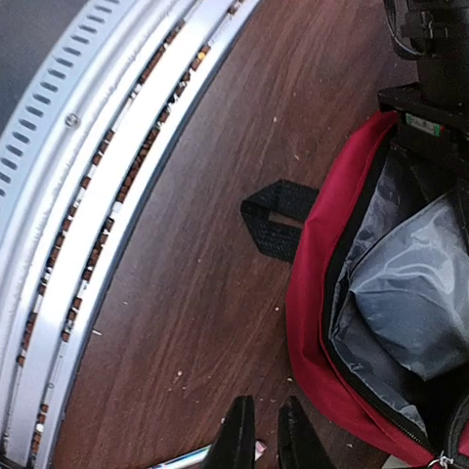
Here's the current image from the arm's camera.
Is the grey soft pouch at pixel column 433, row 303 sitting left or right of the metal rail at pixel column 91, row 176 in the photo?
right
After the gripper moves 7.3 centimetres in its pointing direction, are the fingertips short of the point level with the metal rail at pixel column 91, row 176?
yep
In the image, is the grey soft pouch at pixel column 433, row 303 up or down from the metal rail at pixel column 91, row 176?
down
